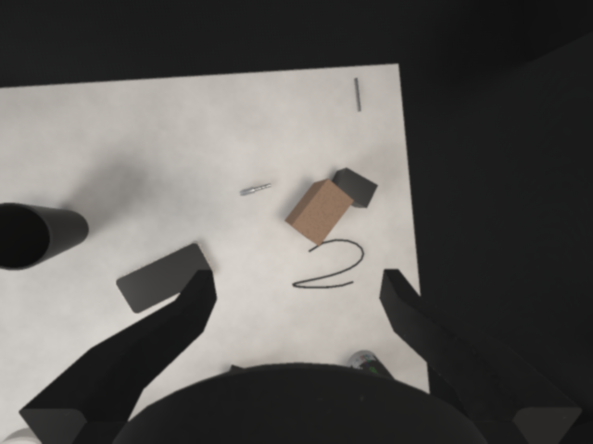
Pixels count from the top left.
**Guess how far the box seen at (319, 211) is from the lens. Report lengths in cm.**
~37.1 cm

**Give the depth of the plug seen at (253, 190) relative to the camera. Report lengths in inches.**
~16.7 in

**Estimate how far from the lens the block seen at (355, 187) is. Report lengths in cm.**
~41.7 cm

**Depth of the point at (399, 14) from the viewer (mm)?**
~1166 mm

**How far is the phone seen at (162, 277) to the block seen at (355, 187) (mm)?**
~346 mm

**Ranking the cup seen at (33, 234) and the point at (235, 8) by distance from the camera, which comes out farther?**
the point at (235, 8)

